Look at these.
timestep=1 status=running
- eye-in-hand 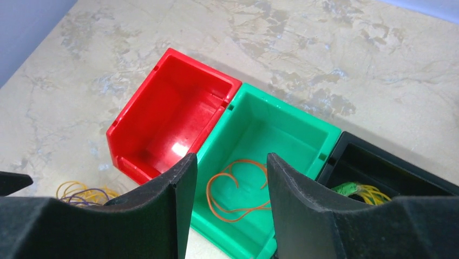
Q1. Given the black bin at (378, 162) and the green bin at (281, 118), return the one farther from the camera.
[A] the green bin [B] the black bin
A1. [A]

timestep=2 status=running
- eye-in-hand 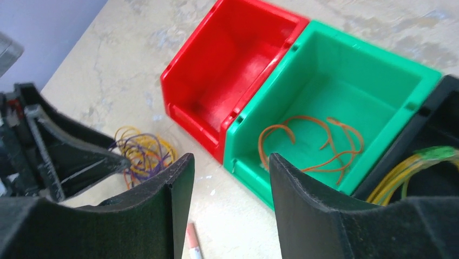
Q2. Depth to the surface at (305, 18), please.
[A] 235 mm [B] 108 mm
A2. [A]

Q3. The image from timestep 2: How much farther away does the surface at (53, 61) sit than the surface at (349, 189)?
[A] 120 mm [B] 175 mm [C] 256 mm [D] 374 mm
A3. [D]

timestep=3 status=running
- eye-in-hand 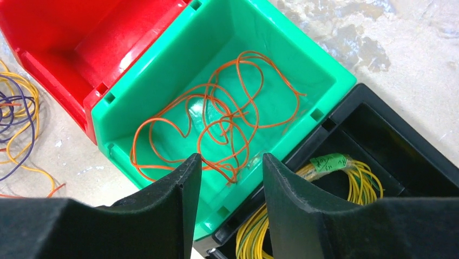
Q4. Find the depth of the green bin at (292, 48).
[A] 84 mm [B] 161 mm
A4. [B]

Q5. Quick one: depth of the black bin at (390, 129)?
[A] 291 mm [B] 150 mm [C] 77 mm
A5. [B]

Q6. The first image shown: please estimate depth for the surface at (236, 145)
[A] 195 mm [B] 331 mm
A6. [B]

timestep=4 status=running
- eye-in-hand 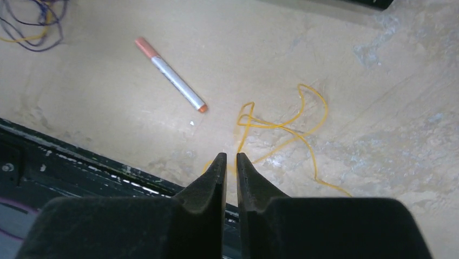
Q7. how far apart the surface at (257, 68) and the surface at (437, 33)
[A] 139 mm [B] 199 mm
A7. [B]

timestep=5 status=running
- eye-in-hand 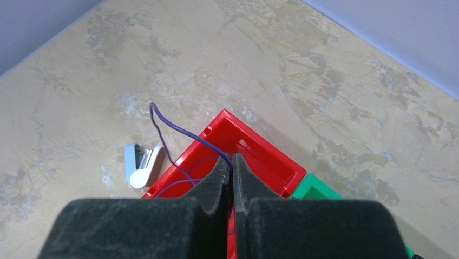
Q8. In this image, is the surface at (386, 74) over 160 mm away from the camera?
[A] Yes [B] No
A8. [A]

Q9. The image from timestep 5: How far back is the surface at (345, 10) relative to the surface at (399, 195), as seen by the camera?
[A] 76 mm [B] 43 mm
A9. [A]

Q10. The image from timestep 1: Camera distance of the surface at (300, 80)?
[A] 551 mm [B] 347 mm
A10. [B]

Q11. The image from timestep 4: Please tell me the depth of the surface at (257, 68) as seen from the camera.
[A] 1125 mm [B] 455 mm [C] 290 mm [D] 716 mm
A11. [C]

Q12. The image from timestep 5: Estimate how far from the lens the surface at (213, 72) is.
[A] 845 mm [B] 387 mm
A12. [B]

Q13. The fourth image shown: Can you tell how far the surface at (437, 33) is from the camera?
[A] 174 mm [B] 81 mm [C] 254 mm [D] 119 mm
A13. [C]

